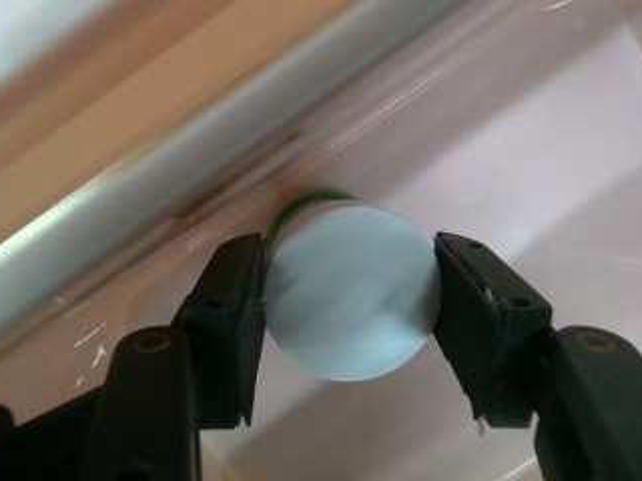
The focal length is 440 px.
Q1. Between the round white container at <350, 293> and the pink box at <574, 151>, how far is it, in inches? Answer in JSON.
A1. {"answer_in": 4.3}

